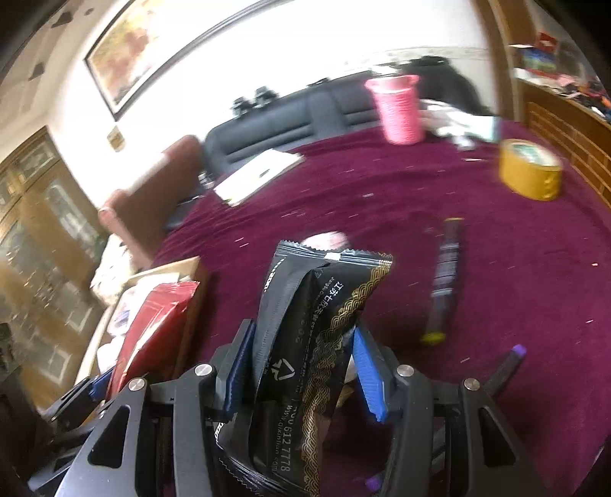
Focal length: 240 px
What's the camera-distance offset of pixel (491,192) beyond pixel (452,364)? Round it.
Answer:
About 9 cm further away.
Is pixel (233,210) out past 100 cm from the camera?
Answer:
no
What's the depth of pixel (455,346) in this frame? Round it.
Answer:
15 cm from the camera.
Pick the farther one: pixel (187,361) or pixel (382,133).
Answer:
Pixel (382,133) is the farther one.
